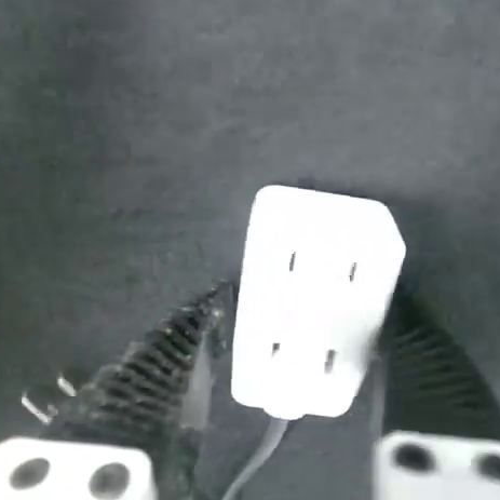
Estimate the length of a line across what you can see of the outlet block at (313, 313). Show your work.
Real size ≈ 5.4 cm
Opposite edges: (296, 418), (334, 193)
Apparent size = sqrt((334 - 296)^2 + (418 - 193)^2) = 228 px
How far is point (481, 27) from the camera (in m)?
0.091
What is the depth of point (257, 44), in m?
0.094
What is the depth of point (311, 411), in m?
0.115
